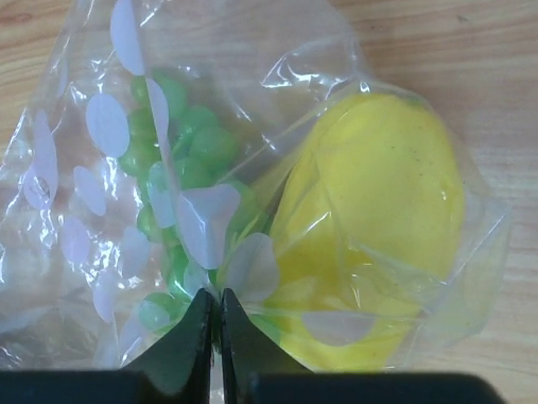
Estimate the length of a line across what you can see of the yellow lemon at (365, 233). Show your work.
Actual size ≈ 6.9 cm
Opposite edges: (279, 207), (453, 260)
Apparent size = √((453 − 279)² + (260 − 207)²) = 182 px
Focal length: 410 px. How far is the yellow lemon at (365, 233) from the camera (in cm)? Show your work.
Distance from the camera = focal length × actual size ÷ apparent size = 410 × 6.9 ÷ 182 = 15.5 cm
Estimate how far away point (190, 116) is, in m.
0.19
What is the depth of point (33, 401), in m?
0.03
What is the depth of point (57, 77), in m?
0.22
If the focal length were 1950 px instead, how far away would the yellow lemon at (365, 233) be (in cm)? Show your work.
Distance from the camera = focal length × actual size ÷ apparent size = 1950 × 6.9 ÷ 182 = 73.9 cm
